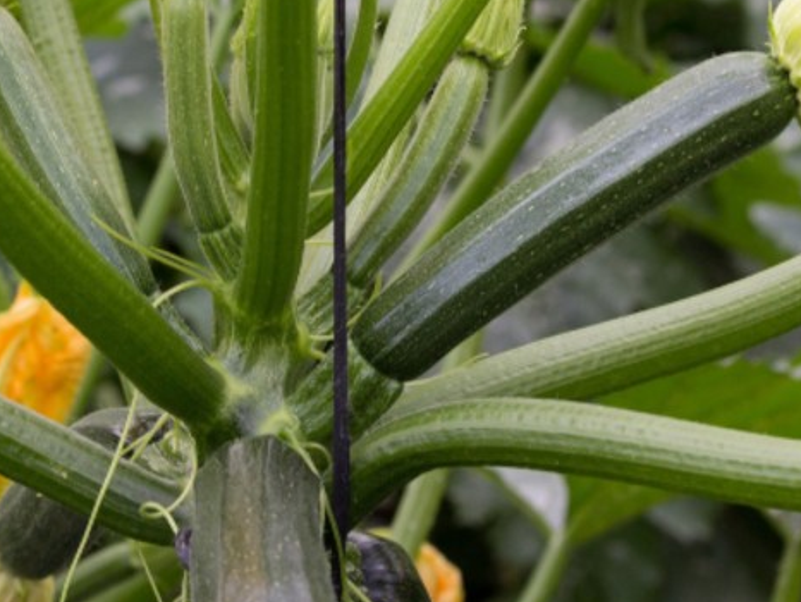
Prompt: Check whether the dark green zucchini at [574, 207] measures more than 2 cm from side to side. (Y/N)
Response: Y

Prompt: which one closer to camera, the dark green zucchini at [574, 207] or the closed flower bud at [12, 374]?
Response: The dark green zucchini

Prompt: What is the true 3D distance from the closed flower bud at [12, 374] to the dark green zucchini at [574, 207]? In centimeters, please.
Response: 25.6 cm

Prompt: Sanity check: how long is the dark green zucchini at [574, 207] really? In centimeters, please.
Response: 16.4 cm

